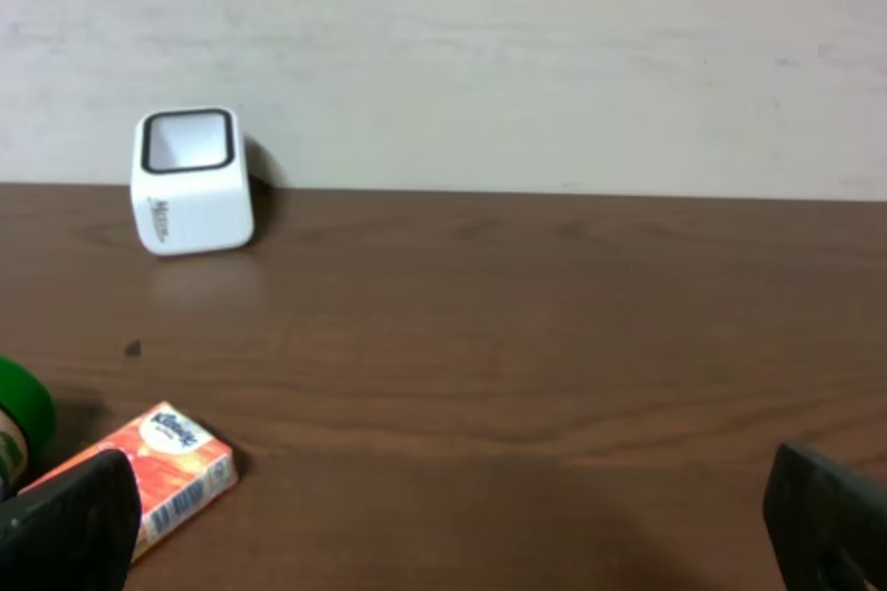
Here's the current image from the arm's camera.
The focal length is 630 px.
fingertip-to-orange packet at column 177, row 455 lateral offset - 12.1 cm to the left
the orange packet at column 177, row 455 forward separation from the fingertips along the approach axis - 14.9 cm
